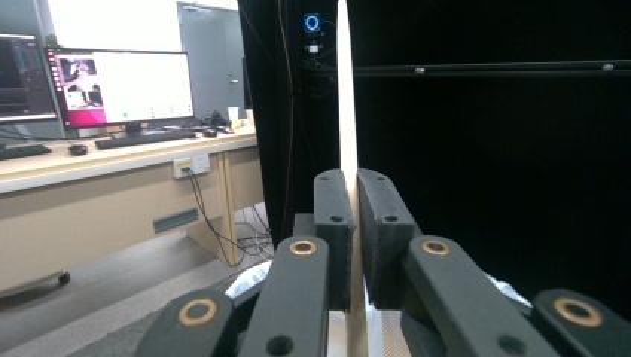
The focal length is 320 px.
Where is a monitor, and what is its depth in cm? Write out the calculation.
Location: (27, 104)
Edges: (28, 34), (28, 122)
Apparent size = 122 - 34 = 88 px
Real size ~ 35.8 cm
Distance = focal length * real size / apparent size = 320 * 35.8 / 88 = 130.2 cm
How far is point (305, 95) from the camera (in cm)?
149.9
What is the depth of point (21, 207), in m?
1.115
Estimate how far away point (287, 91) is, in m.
1.414
